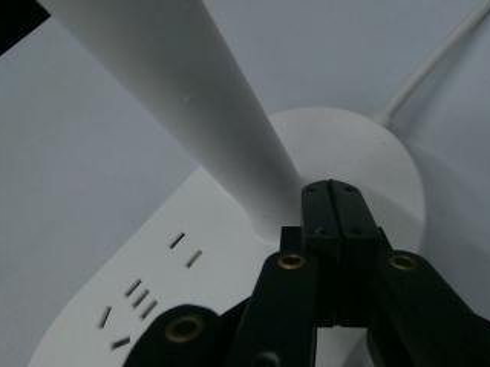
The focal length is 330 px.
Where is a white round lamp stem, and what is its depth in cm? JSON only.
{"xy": [155, 42], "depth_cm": 5.6}
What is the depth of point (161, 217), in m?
0.144
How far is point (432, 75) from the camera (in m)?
0.174
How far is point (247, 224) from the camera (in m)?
0.128
